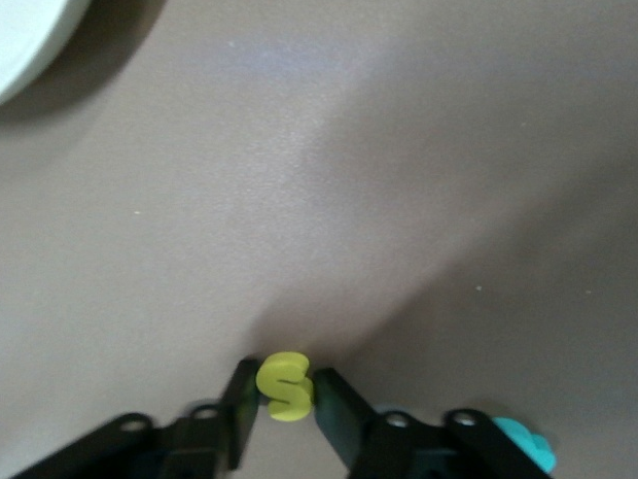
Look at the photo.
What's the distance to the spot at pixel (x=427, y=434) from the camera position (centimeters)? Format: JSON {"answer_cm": 10.6}
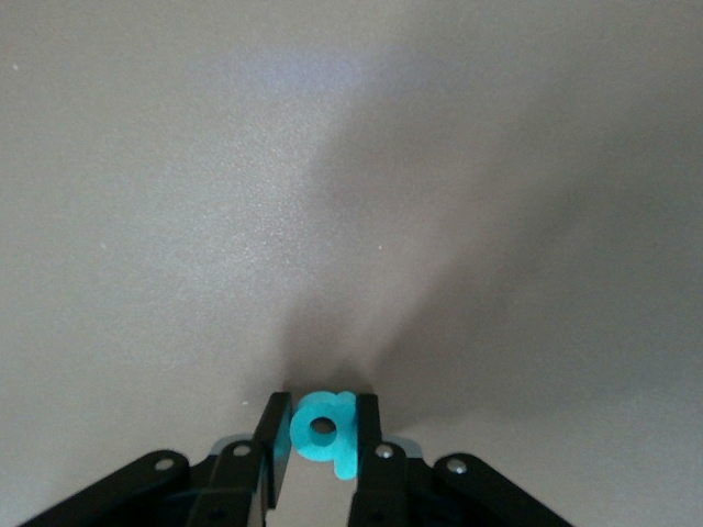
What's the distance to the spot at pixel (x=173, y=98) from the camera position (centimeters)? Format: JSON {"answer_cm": 14.5}
